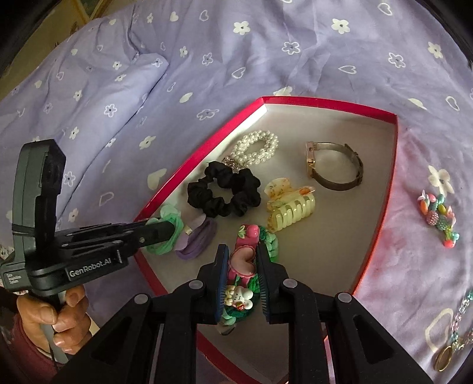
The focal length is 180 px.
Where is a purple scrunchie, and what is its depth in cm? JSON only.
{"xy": [202, 235], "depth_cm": 16.0}
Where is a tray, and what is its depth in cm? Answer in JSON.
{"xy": [325, 251], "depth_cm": 12.0}
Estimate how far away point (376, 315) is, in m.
0.078
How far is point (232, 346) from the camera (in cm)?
9.9
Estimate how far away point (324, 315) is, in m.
0.062
